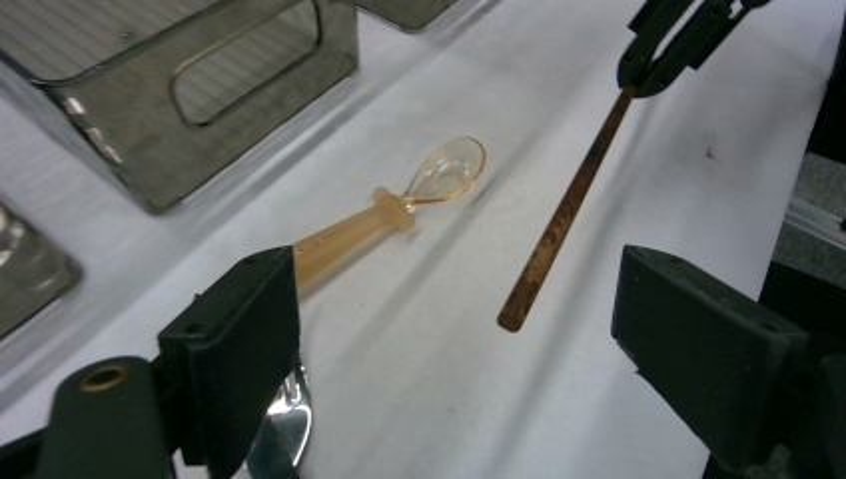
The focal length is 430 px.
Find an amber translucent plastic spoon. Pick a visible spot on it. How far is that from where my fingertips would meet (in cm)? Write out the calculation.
Where the fingertips would meet: pixel (459, 268), depth ≈ 11.4 cm
Amber translucent plastic spoon: pixel (453, 164), depth ≈ 23.3 cm
Ahead = object depth - fingertip depth = 23.3 - 11.4 = 11.9 cm
Right of the fingertips ≈ 0.7 cm
Down from the fingertips ≈ -4.8 cm
Total distance = sqrt(ahead^2 + right^2 + down^2) = sqrt(11.9^2 + 0.7^2 + (-4.8)^2) = 12.9 cm
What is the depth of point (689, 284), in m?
0.078
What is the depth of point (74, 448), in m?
0.049
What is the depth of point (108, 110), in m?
0.155
